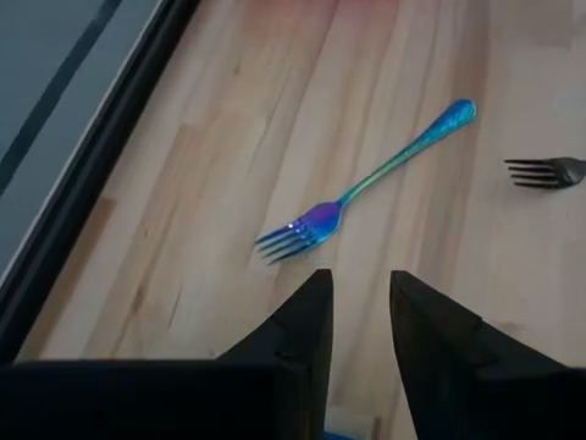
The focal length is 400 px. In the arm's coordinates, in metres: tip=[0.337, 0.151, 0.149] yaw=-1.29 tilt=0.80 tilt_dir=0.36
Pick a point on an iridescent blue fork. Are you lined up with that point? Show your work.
Iridescent blue fork: at (363, 183)
Spot straight below the gripper: (373, 361)
Offset right in the picture ~ -0.003 m
Offset up in the picture ~ 0.124 m
Picture right, in the arm's axes = (cos(yaw), sin(yaw)) = (cos(-1.29), sin(-1.29)) = (0.277, -0.961)
Picture up, in the arm's axes = (-sin(yaw), cos(yaw)) = (0.961, 0.277)
Move = offset right * picture right + offset up * picture up = -0.003 * (0.277, -0.961) + 0.124 * (0.961, 0.277) = (0.118, 0.037) m
Target = tip + move = (0.337, 0.151) + (0.118, 0.037) = (0.455, 0.188) m
Length of the move = sqrt(0.118**2 + 0.037**2) = 0.124 m
Lined up (within 0.02 m)? 0.124 >= 0.02, so no
